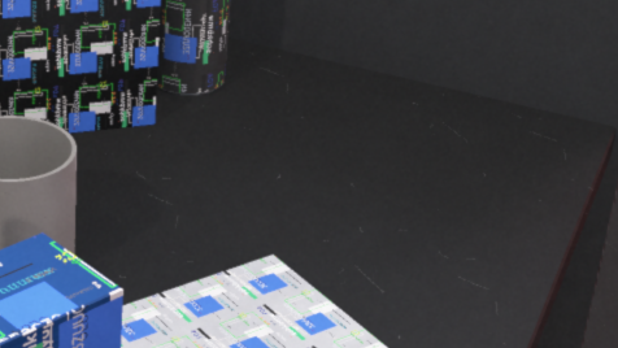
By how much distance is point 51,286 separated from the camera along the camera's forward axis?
2.158ft

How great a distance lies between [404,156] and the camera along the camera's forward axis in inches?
49.34

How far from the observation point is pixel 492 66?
134.1 cm

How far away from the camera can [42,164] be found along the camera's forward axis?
108.3cm

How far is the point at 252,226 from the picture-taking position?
1143 mm

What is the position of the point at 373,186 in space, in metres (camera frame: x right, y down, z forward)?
(0.049, 0.009, 1.209)

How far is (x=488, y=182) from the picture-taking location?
123.0 cm

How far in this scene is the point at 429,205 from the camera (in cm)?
119.1

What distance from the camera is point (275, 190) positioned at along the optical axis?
1190mm

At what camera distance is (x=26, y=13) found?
117.0 cm
